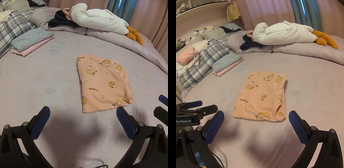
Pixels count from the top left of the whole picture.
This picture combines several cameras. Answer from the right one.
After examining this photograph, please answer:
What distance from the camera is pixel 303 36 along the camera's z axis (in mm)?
453

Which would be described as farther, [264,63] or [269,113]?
[264,63]

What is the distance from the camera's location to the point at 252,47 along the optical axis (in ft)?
2.251

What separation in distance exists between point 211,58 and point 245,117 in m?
0.702

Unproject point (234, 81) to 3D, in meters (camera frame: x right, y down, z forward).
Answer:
(-0.142, -0.016, 0.425)

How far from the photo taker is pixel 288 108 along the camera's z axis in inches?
9.16

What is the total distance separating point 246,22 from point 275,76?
1.486 m

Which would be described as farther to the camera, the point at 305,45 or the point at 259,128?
the point at 305,45

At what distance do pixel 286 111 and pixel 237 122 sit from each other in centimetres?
16.0

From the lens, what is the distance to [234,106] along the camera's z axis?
288 millimetres

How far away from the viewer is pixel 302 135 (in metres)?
0.061

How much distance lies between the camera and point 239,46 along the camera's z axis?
767 millimetres

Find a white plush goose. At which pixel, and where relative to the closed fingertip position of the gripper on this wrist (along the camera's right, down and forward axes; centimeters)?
[283, 33], offset (16.8, -39.8, 32.8)

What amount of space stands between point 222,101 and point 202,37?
1.142 metres

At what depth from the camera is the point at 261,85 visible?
0.308m

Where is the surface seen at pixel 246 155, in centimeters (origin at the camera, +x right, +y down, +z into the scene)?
(-3.5, 18.7, 14.3)

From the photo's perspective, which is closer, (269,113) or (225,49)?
(269,113)

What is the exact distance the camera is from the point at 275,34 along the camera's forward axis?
47.0 centimetres
